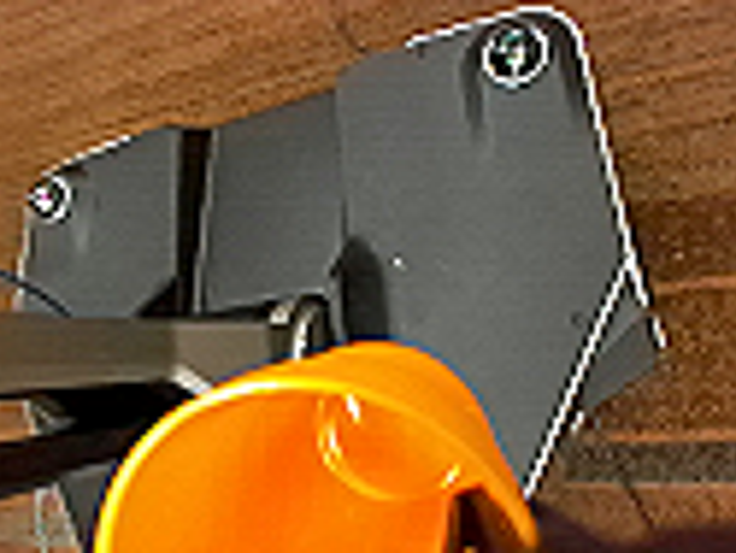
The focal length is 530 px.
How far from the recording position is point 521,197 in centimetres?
42.6

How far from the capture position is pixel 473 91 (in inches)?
18.21

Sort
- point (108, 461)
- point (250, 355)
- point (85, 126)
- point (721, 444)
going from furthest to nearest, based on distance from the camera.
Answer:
point (85, 126)
point (721, 444)
point (250, 355)
point (108, 461)

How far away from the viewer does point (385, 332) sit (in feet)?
1.433

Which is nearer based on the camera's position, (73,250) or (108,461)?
(108,461)

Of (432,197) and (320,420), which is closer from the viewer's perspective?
(320,420)

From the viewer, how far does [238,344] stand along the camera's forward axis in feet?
1.191

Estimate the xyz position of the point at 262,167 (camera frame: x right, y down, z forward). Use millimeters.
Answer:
(-114, -119, 592)

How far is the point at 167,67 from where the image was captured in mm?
909

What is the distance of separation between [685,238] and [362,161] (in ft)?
1.239

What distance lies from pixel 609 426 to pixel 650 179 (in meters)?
0.287

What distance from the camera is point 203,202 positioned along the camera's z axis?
608mm

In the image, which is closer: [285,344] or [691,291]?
[285,344]

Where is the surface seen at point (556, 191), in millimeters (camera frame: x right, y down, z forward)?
(151, -69, 416)

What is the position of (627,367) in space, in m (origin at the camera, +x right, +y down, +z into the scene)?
(0.219, 0.077, 0.434)

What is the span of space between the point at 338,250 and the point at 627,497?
49.0cm

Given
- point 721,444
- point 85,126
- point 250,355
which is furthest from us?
point 85,126

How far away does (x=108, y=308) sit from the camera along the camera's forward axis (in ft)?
1.915

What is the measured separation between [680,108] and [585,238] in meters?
0.340

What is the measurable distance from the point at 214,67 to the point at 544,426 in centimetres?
75.4

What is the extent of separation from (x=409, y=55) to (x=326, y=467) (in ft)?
1.412

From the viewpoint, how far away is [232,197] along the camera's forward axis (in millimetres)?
598

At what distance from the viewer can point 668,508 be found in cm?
65.8
